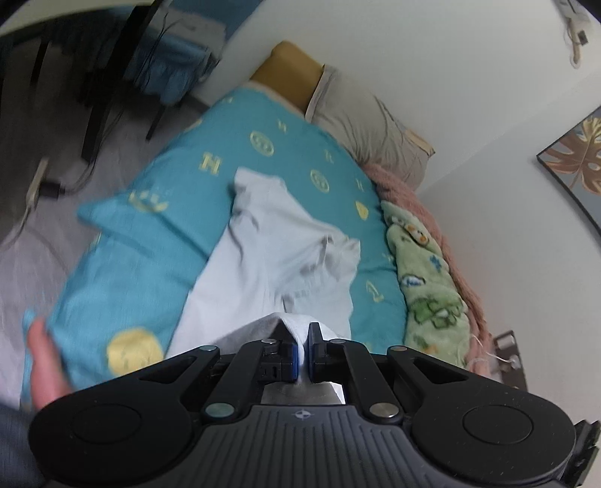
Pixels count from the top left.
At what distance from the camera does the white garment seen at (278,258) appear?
~18.4 inches
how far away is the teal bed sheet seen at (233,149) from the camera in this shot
~22.4 inches
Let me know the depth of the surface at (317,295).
~19.1 inches
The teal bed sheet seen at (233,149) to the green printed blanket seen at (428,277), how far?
~27.2 inches
